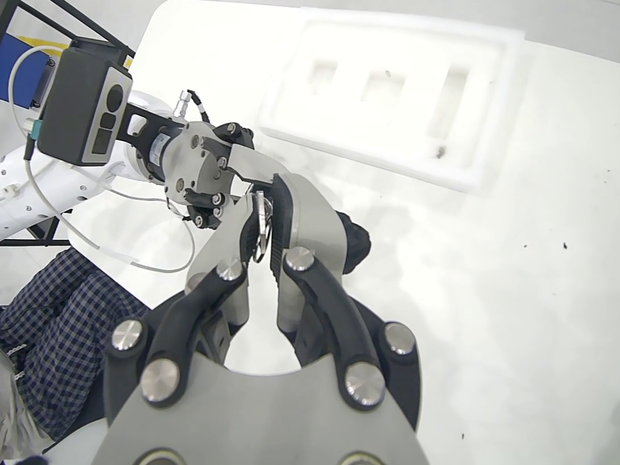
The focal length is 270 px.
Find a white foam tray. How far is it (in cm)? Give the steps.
Pixel: (409, 95)
Edge pixels: (290, 53), (500, 114)
Apparent size = sqrt((500 - 290)^2 + (114 - 53)^2) = 219 px
Physical size: about 29.9 cm
Distance = focal length * physical size / apparent size = 270 * 29.9 / 219 = 36.9 cm
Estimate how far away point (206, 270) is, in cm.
8.9
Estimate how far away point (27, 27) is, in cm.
195.2
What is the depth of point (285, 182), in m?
0.111
